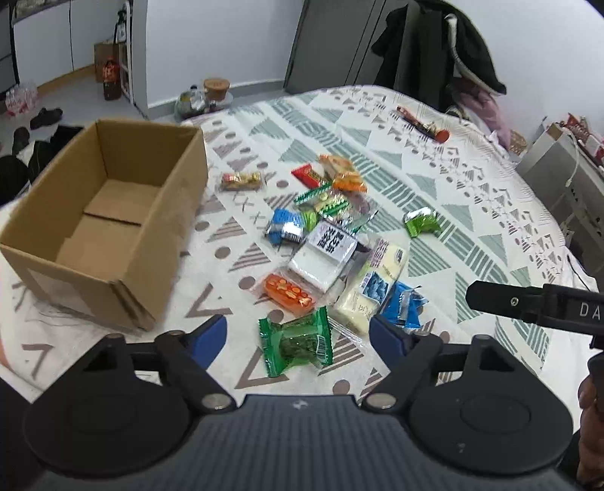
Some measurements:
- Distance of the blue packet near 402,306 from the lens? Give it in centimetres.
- 25.6 centimetres.
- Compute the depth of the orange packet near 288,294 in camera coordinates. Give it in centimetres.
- 25.5 centimetres.
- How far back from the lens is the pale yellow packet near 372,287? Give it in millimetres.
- 265 millimetres.
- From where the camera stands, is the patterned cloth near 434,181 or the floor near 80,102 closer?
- The patterned cloth.
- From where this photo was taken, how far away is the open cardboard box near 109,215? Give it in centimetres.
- 28.0 centimetres.
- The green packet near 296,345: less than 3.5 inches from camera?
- No.
